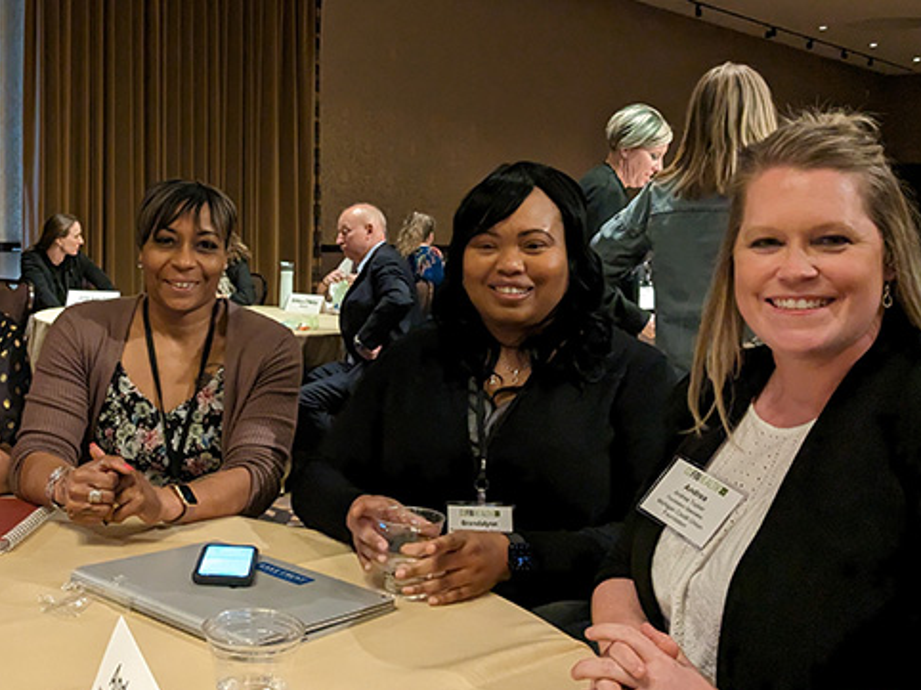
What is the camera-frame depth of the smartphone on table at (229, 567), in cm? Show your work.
Edges: (195, 563), (257, 567)
Actual size across the view ≈ 8.5 cm
Size in the image = √((257 − 195)² + (567 − 563)²) = 62 px
Focal length ≈ 1020 px
Depth = focal length × actual size ÷ size in the image = 1020 × 8.5 ÷ 62 = 139.8 cm
